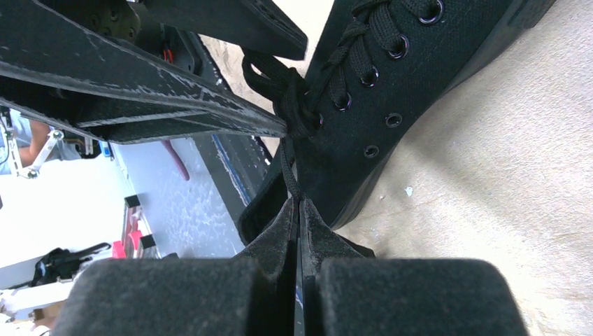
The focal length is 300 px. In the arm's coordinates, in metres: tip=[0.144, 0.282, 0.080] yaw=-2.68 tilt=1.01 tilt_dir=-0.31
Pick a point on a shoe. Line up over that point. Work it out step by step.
Shoe: at (417, 45)
Spot straight below the gripper: (335, 192)
Offset right in the image ≈ 0.043 m
Offset up in the image ≈ 0.071 m
Image right, in the arm's axes = (cos(yaw), sin(yaw)) = (cos(-2.68), sin(-2.68)) = (-0.895, -0.445)
Image up, in the arm's axes = (-sin(yaw), cos(yaw)) = (0.445, -0.895)
Move = offset right · image right + offset up · image up = 0.043 · (-0.895, -0.445) + 0.071 · (0.445, -0.895) = (-0.007, -0.083) m
Target = tip + move = (0.144, 0.282) + (-0.007, -0.083) = (0.137, 0.199) m
Length of the move = √((-0.007)² + (-0.083)²) = 0.083 m
Lined up already (within 0.02 m)? 0.083 ≥ 0.02, so no
